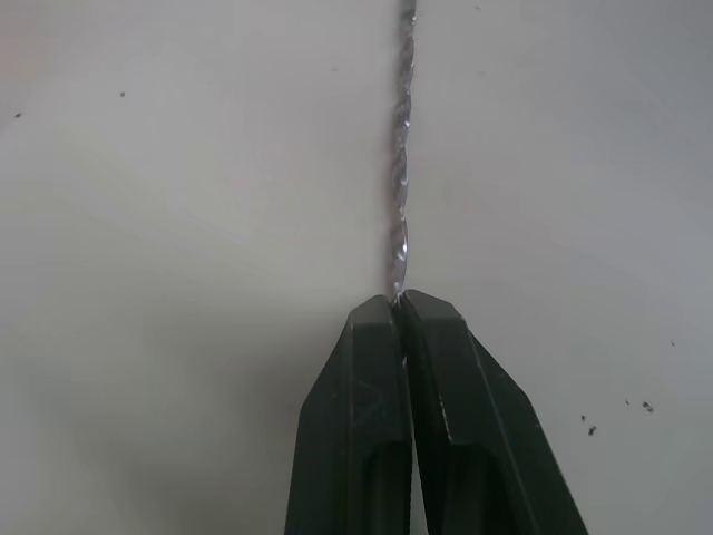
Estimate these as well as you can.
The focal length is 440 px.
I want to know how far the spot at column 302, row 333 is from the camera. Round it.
9 centimetres.

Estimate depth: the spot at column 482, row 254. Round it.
10 centimetres.

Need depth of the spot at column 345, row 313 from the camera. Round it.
9 centimetres.

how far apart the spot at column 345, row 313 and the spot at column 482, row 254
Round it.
3 centimetres.

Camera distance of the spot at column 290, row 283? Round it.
10 centimetres.

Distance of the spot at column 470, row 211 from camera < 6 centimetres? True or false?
False.

